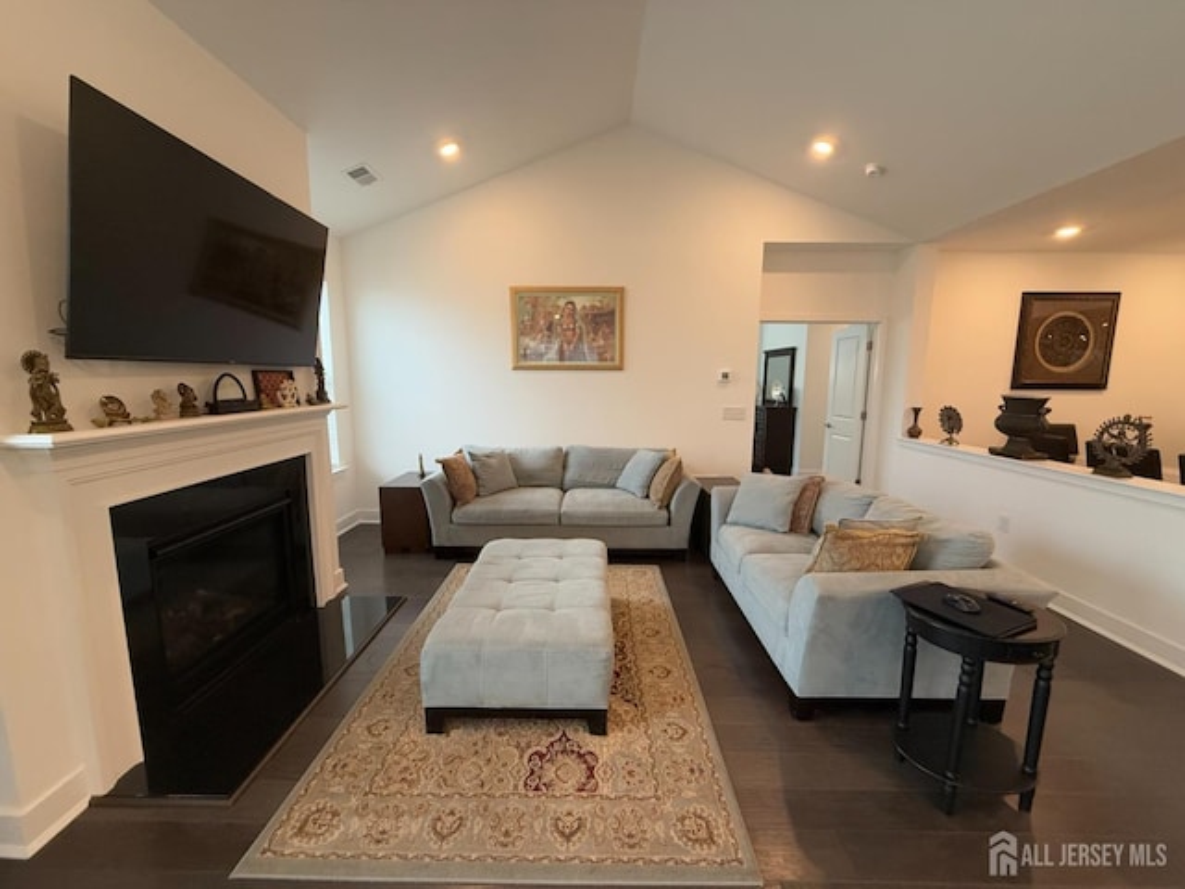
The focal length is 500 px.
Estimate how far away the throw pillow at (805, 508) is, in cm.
324.4
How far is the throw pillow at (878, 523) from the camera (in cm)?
226.0
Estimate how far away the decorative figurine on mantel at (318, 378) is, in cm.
314.8
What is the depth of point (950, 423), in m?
4.105
